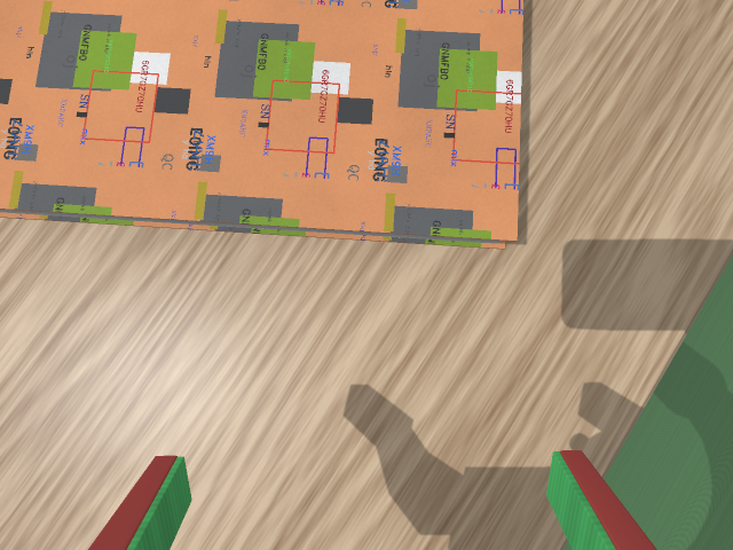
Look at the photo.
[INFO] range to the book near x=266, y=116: 5 in.
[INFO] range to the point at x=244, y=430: 5 in.
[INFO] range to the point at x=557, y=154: 6 in.
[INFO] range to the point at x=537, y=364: 5 in.
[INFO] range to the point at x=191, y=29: 6 in.
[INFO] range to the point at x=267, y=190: 5 in.
